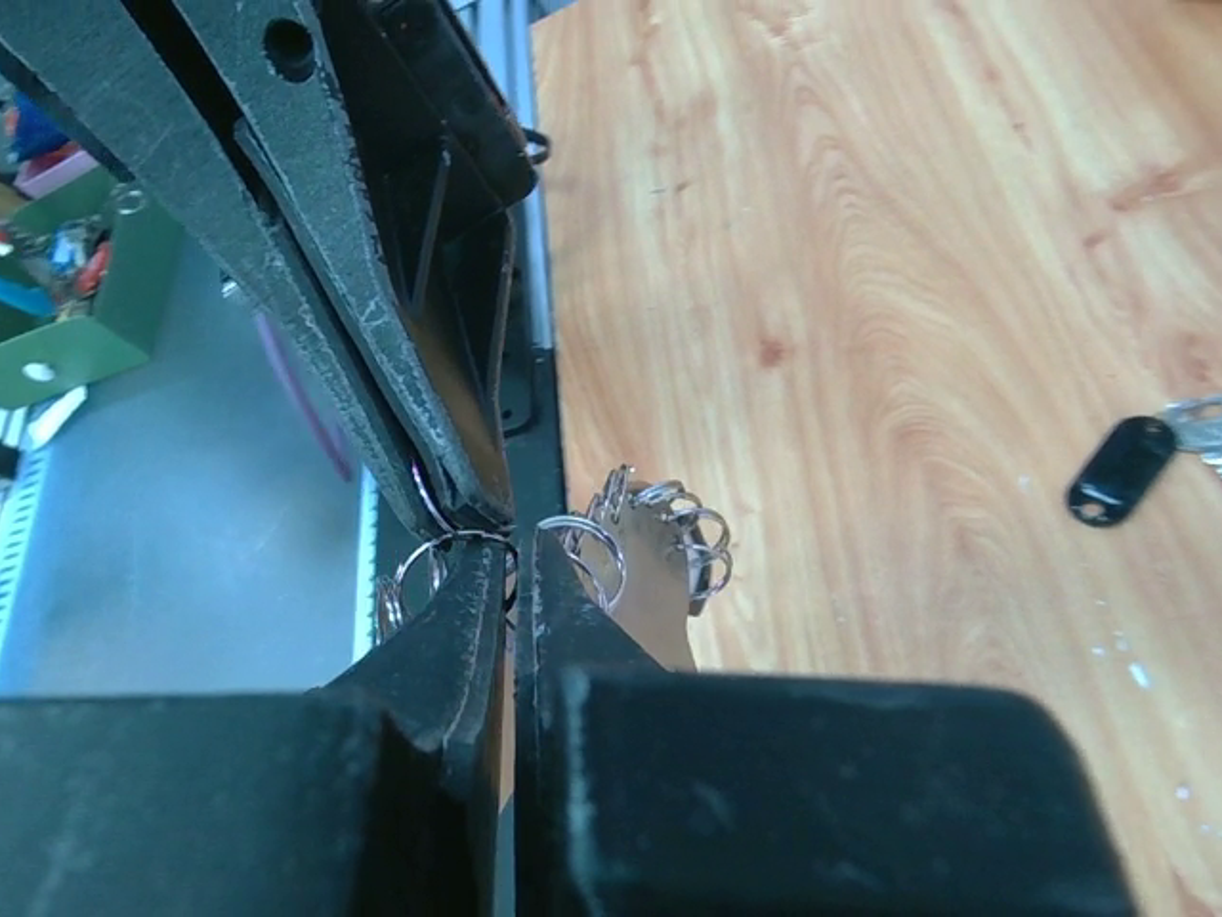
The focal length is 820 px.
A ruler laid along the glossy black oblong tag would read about five centimetres.
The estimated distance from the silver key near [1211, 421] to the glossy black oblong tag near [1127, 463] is three centimetres.
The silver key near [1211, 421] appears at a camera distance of thirty centimetres.
